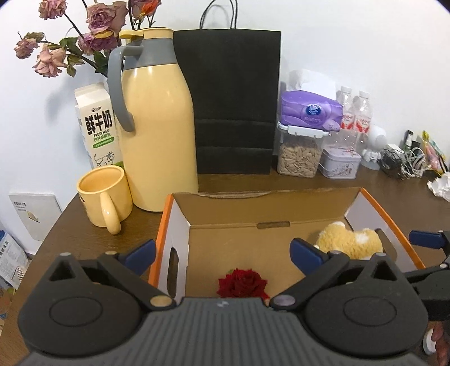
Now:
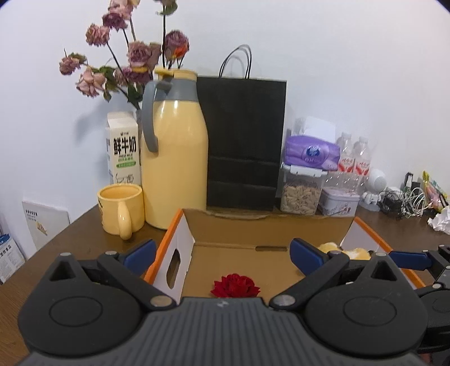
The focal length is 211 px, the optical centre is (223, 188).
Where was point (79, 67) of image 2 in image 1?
[37, 46]
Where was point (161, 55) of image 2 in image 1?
[128, 14]
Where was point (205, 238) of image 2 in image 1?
[201, 221]
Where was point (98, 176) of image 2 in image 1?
[78, 154]
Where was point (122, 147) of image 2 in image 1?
[96, 124]
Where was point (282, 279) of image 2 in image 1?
[288, 263]
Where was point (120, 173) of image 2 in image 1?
[98, 153]
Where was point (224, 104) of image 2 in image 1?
[207, 59]
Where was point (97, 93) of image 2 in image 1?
[59, 71]
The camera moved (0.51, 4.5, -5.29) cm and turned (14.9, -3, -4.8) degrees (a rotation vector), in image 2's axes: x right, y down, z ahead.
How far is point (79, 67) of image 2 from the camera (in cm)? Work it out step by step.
In image 1: (37, 46)
Lens distortion: too large to triangulate
Depth by eye ≈ 39.9 cm
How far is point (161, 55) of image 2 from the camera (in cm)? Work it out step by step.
In image 1: (128, 14)
Lens distortion: too large to triangulate
Depth by eye ≈ 39.8 cm
